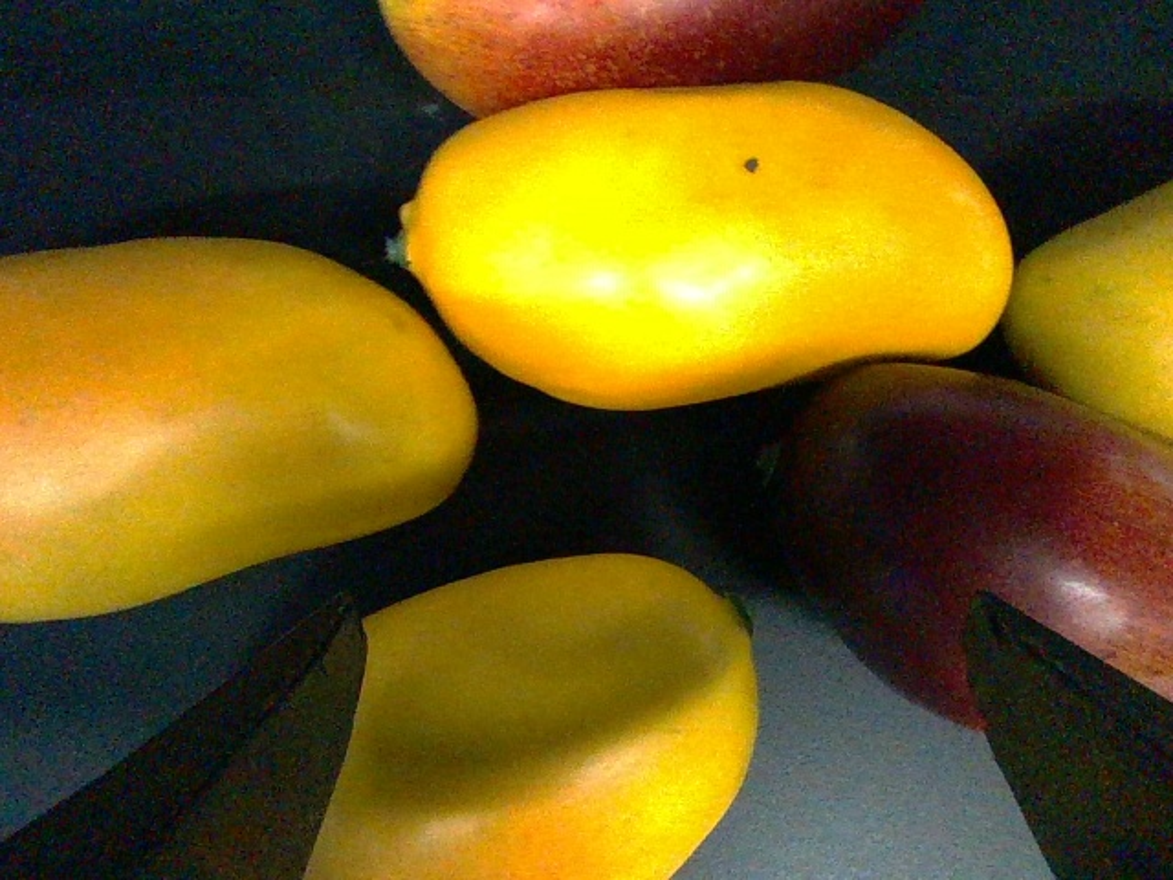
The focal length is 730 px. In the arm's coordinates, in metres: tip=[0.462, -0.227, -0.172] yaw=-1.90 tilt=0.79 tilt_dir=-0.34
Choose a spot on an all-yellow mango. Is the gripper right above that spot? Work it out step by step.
All-yellow mango: pixel (550, 715)
Where the gripper would land: (634, 616)
Offset right in the image ≈ -0.013 m
Offset up in the image ≈ -0.014 m
Image right, in the arm's axes = (cos(yaw), sin(yaw)) = (cos(-1.90), sin(-1.90)) = (-0.323, -0.946)
Image up, in the arm's axes = (-sin(yaw), cos(yaw)) = (0.946, -0.323)
Move = offset right × image right + offset up × image up = -0.013 × (-0.323, -0.946) + (-0.014) × (0.946, -0.323) = (-0.009, 0.017) m
New position = tip + move = (0.462, -0.227) + (-0.009, 0.017) = (0.453, -0.210) m
Distance to move = √((-0.009)² + 0.017²) = 0.019 m
Lined up (within 0.02 m)? 0.019 < 0.02, so yes
